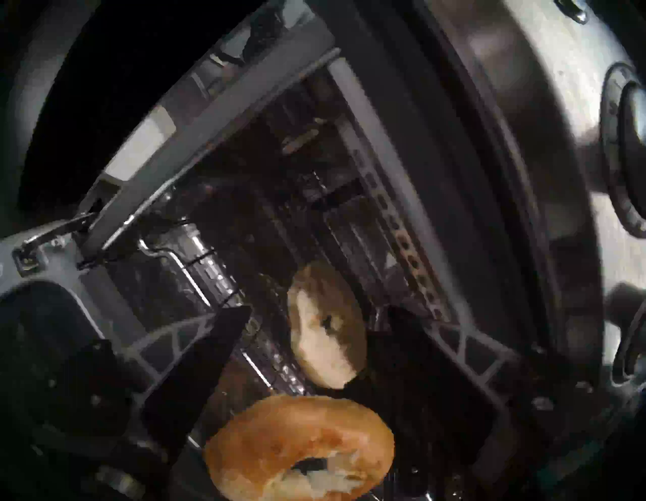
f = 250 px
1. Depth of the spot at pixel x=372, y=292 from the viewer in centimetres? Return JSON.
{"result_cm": 43.1}
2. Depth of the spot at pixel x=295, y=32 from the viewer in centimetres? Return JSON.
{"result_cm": 6.6}
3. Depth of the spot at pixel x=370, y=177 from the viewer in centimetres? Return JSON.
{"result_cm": 13.8}
